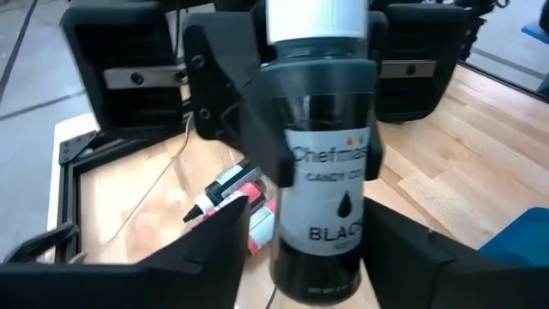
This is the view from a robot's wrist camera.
Query: pointing at the black bottle at (321, 78): required horizontal and vertical move
Answer in cm.
Result: right 0 cm, then up 5 cm
Query: What is the depth value of the black bottle at (321, 78) (cm)?
Result: 7 cm
